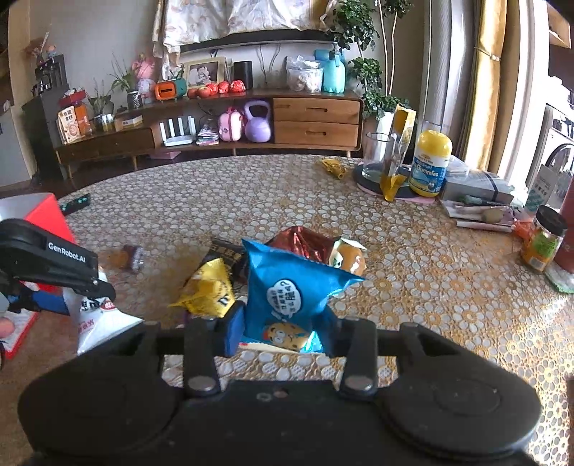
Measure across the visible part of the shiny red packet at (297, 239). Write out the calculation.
True size ≈ 5.1 cm
Opposite edges: (278, 233), (331, 251)
Size in pixels = √((331 − 278)² + (251 − 233)²) = 56 px
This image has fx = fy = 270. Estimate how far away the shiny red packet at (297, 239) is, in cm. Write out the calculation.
Distance = focal length × true size ÷ size in pixels = 270 × 5.1 ÷ 56 = 24.6 cm
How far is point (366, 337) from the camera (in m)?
0.081
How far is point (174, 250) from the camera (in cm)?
32.3
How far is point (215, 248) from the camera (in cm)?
27.2
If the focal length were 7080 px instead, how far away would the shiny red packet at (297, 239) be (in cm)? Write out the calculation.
Distance = focal length × true size ÷ size in pixels = 7080 × 5.1 ÷ 56 = 644.8 cm
